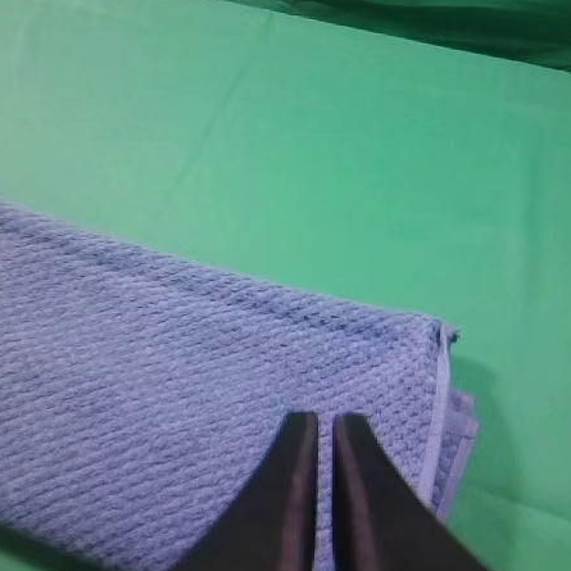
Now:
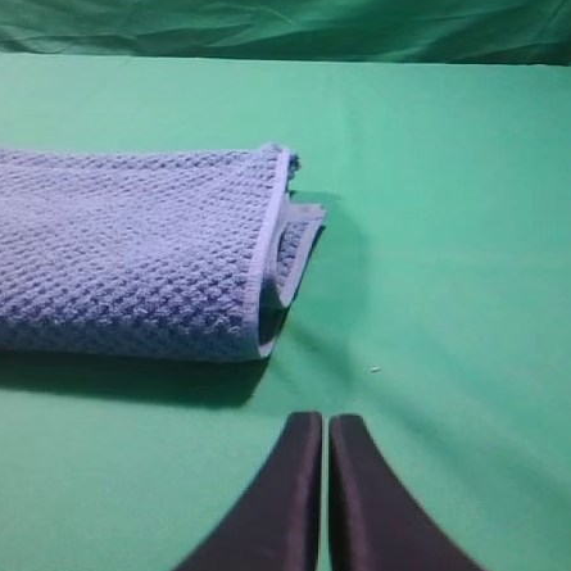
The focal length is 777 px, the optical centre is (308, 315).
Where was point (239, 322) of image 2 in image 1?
out of view
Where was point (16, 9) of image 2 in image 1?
out of view
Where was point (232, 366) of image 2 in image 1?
out of view
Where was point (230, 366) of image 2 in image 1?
out of view
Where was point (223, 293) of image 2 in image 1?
out of view
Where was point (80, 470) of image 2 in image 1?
out of view
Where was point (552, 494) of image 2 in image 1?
out of view
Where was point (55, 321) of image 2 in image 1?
out of view
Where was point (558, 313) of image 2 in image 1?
out of view
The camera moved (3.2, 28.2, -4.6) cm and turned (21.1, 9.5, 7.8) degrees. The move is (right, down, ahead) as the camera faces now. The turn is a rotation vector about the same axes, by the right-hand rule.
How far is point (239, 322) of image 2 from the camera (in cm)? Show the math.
Match in image 1: out of view, so can't triangulate
Estimated depth ≈ 32.0 cm
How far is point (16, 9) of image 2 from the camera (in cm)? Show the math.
Match in image 1: out of view, so can't triangulate
Estimated depth ≈ 79.4 cm
